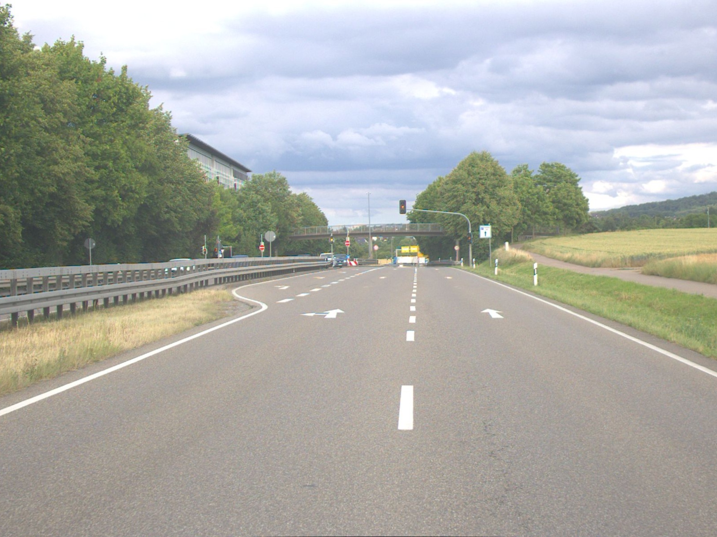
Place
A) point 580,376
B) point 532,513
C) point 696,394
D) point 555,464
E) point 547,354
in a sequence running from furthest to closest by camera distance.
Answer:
point 547,354 > point 580,376 > point 696,394 > point 555,464 > point 532,513

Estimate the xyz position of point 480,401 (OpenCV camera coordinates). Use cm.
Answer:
(119, 129, 1499)

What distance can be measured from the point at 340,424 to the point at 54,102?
58245mm

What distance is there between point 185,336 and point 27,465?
1457cm

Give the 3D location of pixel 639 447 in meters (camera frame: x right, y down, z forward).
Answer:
(2.12, 1.34, 11.54)

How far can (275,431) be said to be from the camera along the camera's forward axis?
12467 mm

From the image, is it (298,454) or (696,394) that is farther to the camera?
(696,394)

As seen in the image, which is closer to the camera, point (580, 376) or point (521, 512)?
point (521, 512)

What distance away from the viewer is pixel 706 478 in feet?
33.0

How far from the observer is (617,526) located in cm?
840

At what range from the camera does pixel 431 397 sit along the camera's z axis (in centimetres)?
1536

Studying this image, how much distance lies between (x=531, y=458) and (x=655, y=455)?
94 cm

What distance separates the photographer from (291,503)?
29.4ft

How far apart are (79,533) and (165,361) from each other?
11.7 meters

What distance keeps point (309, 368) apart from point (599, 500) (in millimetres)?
9952

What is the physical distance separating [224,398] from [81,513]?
6.48 metres

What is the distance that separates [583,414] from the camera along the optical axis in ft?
45.8

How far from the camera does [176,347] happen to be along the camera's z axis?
22.5 meters

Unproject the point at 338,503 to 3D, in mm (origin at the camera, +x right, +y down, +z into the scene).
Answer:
(-119, 1365, 8975)

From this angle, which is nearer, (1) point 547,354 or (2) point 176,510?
(2) point 176,510

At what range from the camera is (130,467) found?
34.5 ft

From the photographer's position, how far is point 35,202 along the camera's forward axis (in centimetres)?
7566

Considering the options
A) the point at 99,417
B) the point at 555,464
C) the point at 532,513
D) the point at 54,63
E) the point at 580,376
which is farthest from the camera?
the point at 54,63
